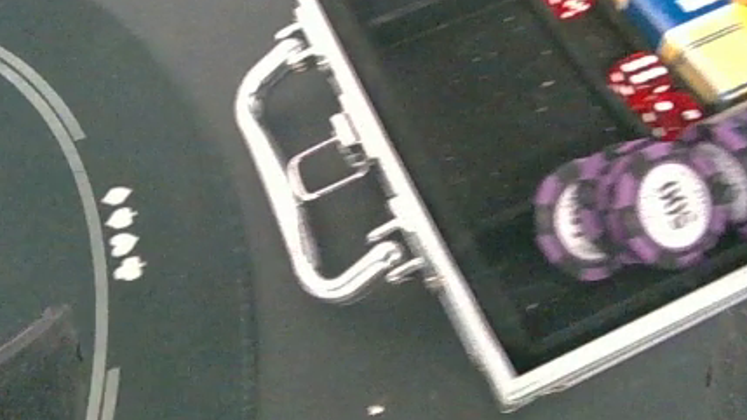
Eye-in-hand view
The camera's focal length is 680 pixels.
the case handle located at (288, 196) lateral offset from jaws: left by 1.4 inches
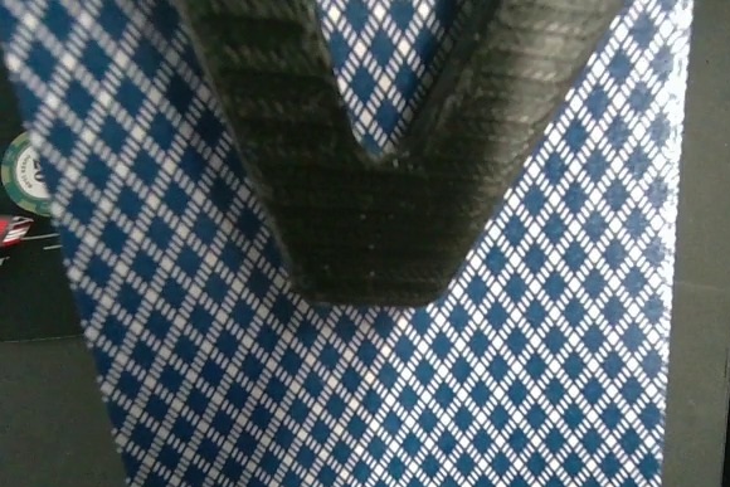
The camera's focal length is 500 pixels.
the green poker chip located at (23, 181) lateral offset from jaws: left by 7.1 inches
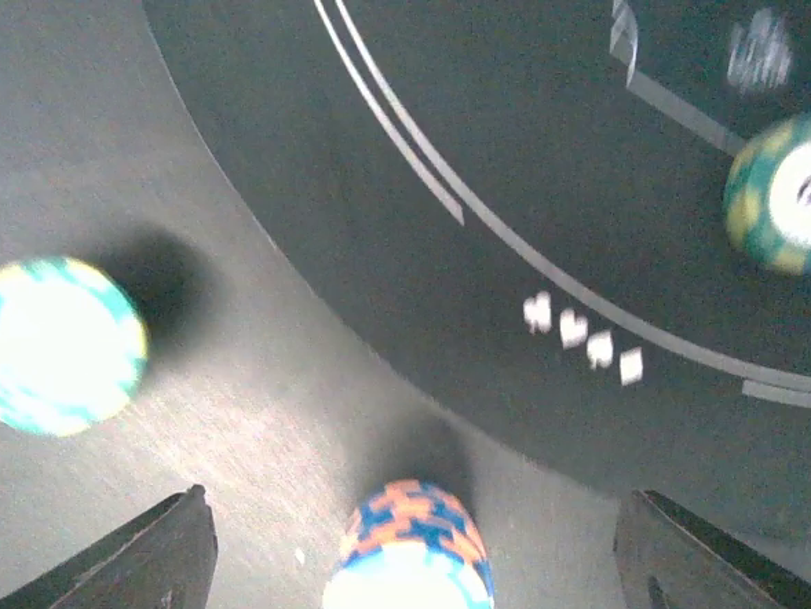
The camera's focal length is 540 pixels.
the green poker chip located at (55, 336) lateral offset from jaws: left by 3.4 inches
